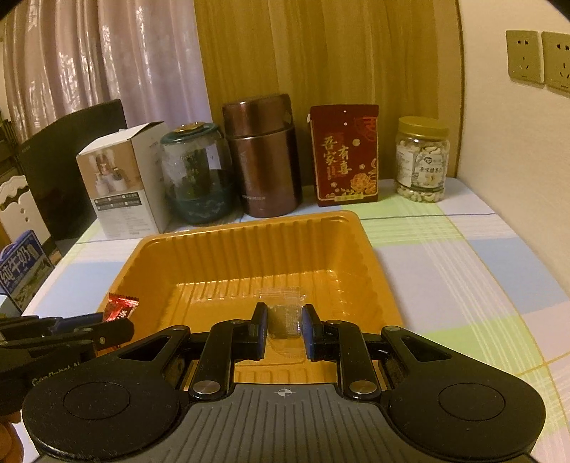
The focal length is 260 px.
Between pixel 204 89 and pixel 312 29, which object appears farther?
pixel 204 89

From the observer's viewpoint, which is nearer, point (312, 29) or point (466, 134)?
point (312, 29)

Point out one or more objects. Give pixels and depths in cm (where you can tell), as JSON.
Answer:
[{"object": "small clear-wrapped brown snack", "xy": [283, 319]}, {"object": "orange plastic tray", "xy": [249, 246], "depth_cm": 30.8}, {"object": "milk carton", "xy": [21, 271]}]

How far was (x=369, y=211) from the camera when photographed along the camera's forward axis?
41.6cm

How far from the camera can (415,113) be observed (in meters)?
0.425

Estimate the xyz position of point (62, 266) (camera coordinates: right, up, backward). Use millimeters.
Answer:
(-441, -39, -390)

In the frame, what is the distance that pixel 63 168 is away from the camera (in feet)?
1.756

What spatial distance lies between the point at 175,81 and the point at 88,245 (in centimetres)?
106.1

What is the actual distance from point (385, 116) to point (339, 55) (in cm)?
14.4

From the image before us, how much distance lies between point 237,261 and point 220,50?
1.213 ft

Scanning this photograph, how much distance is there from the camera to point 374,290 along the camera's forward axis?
0.651 feet

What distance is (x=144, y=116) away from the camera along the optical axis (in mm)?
1170

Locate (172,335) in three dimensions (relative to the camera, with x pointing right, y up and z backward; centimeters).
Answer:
(-3.8, -3.0, -8.2)

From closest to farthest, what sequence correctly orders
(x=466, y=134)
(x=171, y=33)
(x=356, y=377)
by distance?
1. (x=356, y=377)
2. (x=466, y=134)
3. (x=171, y=33)

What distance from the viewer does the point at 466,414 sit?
0.130 ft

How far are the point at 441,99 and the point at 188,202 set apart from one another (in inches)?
20.35

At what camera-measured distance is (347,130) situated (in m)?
0.367

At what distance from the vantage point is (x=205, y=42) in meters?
0.353
